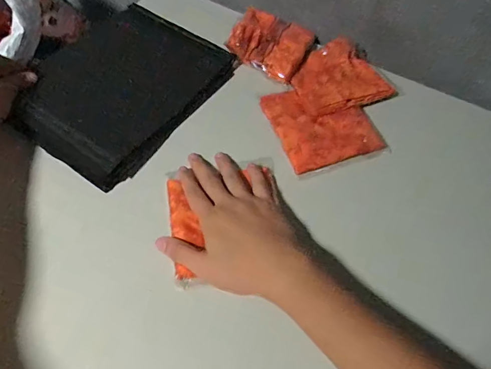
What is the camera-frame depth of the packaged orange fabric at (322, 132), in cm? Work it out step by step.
Edges: (260, 98), (386, 146)
Physical span parallel to the image plane ≈ 17.1 cm
Span in pixels = √((386 − 260)² + (146 − 98)²) = 135 px
Focal length ≈ 400 px
Distance = focal length × physical span ÷ span in pixels = 400 × 17.1 ÷ 135 = 50.7 cm
